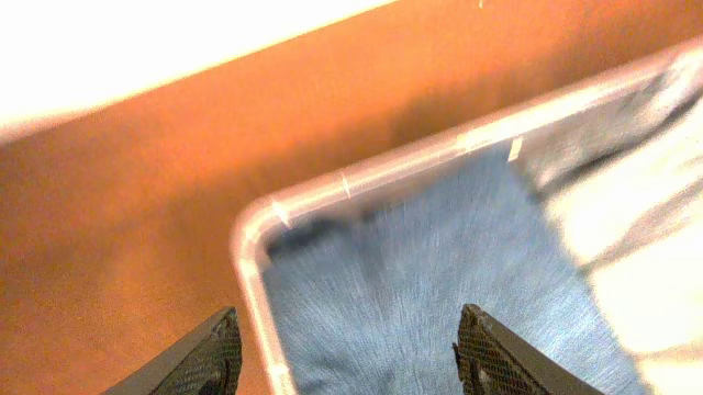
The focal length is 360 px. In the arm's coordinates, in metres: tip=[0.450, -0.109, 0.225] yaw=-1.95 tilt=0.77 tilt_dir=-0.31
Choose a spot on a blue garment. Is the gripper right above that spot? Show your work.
Blue garment: at (371, 280)
Going straight down, the gripper lands at: (363, 317)
Offset right in the picture ≈ 0.005 m
Offset up in the picture ≈ 0.020 m
Picture right, in the arm's axes = (cos(yaw), sin(yaw)) = (cos(-1.95), sin(-1.95)) = (-0.370, -0.929)
Picture up, in the arm's axes = (-sin(yaw), cos(yaw)) = (0.929, -0.370)
Move = offset right · picture right + offset up · picture up = 0.005 · (-0.370, -0.929) + 0.020 · (0.929, -0.370) = (0.017, -0.012) m
Goal = tip + move = (0.450, -0.109) + (0.017, -0.012) = (0.467, -0.121) m
Length of the move = √(0.017² + (-0.012)²) = 0.021 m
Lined up (within 0.02 m)? 0.021 ≥ 0.02, so no
